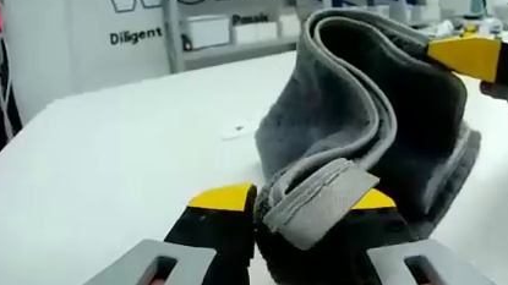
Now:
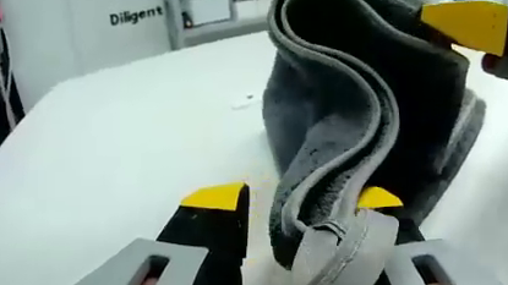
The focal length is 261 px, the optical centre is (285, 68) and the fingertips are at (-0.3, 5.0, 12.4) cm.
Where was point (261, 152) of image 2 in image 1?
[256, 179]
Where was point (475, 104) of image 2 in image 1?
[469, 136]
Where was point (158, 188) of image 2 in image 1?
[157, 206]
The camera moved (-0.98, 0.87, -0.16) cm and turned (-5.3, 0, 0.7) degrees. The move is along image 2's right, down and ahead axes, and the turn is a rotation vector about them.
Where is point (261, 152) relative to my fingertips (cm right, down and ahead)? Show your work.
In image 1: (256, 179)
Lens distortion: small
With the camera's turn undone = (256, 179) rotated by (5.3, 0, -0.7) degrees = (258, 152)
Disparity in x = 258 − 261 = -3 px, too small to triangulate
Estimated depth ≈ 24.8 cm
Right of the camera ≈ -2.4 cm
Down from the camera ≈ 8.2 cm
Offset = (right, down, depth) − fingertips = (-2.4, 8.2, 24.8) − (-0.3, 5.0, 12.4) = (-2.1, 3.2, 12.4) cm
Between the fingers? no
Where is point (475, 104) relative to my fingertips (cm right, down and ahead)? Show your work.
In image 1: (469, 136)
Lens distortion: too large to triangulate
Estimated depth ≈ 23.3 cm
Right of the camera ≈ 21.2 cm
Down from the camera ≈ 4.0 cm
Offset = (right, down, depth) − fingertips = (21.2, 4.0, 23.3) − (-0.3, 5.0, 12.4) = (21.5, -1.0, 10.9) cm
Between the fingers? no
